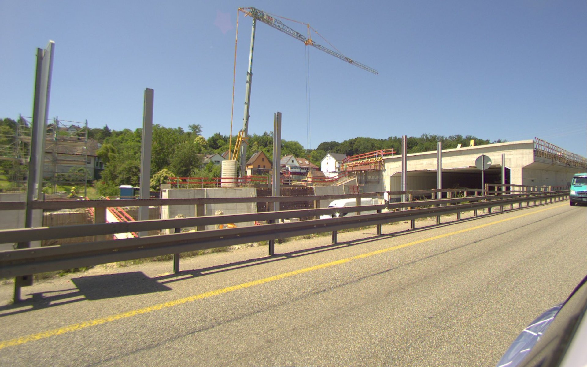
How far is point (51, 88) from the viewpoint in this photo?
394 cm

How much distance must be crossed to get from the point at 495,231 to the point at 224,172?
39521 mm

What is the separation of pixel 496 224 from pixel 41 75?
1329 centimetres

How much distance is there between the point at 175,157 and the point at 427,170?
52.7 m

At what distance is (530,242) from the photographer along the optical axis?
763 centimetres

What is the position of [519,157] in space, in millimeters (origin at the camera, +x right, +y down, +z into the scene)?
(26494, -2424, 34895)

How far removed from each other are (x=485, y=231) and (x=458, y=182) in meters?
48.2

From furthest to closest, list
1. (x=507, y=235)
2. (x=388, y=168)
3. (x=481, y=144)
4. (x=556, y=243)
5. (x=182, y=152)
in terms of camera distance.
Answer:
(x=182, y=152) → (x=388, y=168) → (x=481, y=144) → (x=507, y=235) → (x=556, y=243)

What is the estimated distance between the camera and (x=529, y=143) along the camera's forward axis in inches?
1351

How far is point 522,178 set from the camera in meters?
34.6

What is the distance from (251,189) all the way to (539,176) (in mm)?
36311

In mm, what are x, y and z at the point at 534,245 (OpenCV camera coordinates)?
(5992, 1532, 7430)

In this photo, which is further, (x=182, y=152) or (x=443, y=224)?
(x=182, y=152)

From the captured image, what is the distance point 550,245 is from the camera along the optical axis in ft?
24.2

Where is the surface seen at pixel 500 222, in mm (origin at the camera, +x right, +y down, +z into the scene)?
(8000, 1568, 11534)

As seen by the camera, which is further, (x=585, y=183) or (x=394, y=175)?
(x=394, y=175)

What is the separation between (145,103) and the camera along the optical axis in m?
9.15

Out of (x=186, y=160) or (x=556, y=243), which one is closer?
(x=556, y=243)

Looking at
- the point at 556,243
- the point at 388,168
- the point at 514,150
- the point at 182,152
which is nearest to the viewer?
the point at 556,243

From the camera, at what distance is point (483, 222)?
1157 cm

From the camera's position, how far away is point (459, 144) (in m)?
43.0

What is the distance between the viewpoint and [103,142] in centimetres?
7343

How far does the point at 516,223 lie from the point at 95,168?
90.7m
